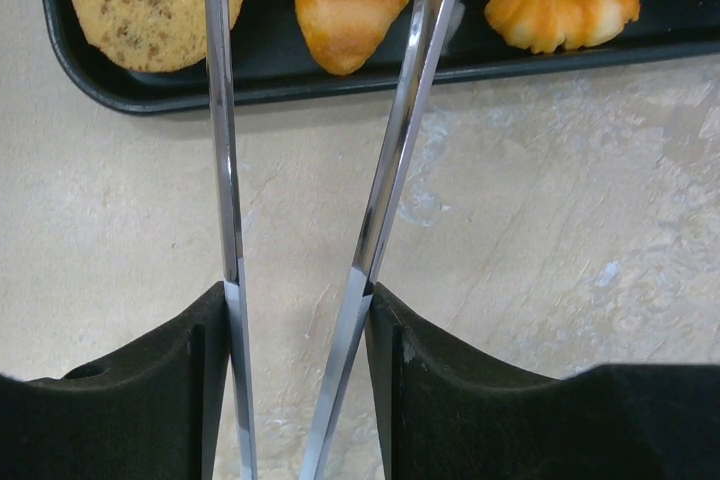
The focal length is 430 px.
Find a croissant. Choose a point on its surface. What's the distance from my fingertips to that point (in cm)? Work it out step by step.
Where the fingertips would meet: at (299, 291), depth: about 15.0 cm
Croissant: at (538, 25), depth: about 17.9 cm
Forward = object depth - fingertip depth = 17.9 - 15.0 = 2.9 cm
Right of the fingertips: about 10.0 cm
Down from the fingertips: about -10.8 cm
Straight-line distance = sqrt(forward^2 + right^2 + down^2) = sqrt(2.9^2 + 10.0^2 + (-10.8)^2) = 15.0 cm
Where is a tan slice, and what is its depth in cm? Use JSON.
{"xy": [147, 32], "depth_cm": 17.4}
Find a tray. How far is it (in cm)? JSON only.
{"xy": [279, 75], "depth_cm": 20.0}
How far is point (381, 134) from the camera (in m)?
0.208
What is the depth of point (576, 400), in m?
0.041
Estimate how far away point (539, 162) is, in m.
0.212
